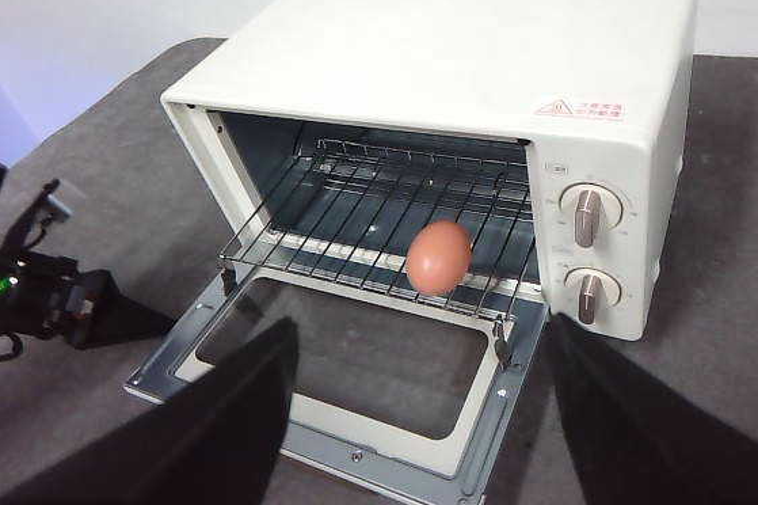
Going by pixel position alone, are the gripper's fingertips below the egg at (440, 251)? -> yes
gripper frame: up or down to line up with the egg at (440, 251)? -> down
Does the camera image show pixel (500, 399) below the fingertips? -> yes
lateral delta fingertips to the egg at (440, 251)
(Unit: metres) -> 0.013 metres right
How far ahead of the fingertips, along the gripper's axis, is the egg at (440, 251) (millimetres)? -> 277 millimetres
